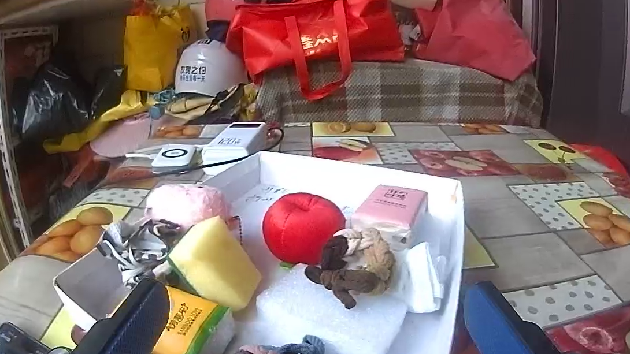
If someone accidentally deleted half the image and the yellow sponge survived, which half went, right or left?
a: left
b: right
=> b
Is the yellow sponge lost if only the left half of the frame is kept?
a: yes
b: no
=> b
